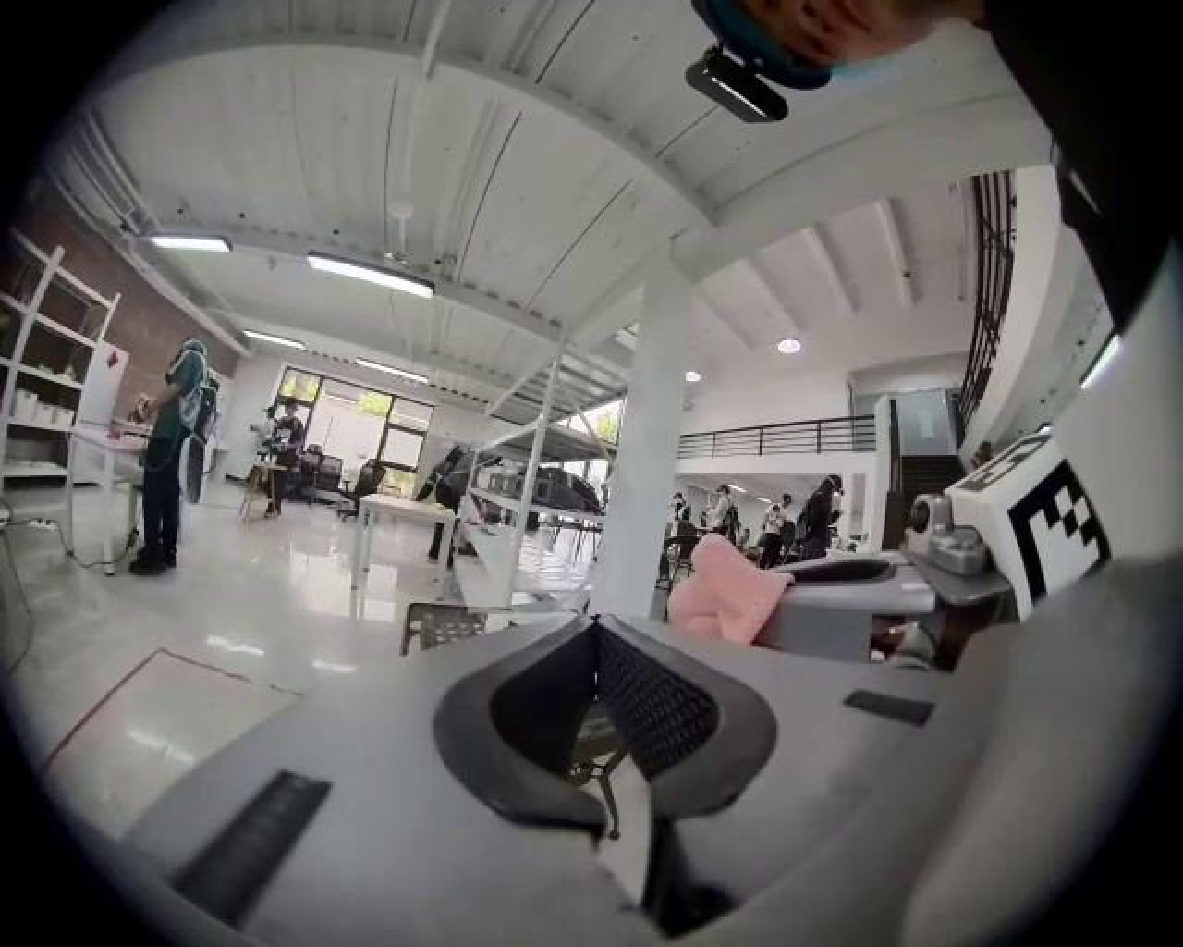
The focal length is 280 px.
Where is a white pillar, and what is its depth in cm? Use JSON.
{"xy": [642, 474], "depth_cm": 133.0}
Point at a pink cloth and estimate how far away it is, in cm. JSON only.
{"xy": [729, 600], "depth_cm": 12.5}
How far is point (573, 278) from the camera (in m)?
2.064
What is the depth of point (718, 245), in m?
1.265
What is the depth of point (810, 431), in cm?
511.6
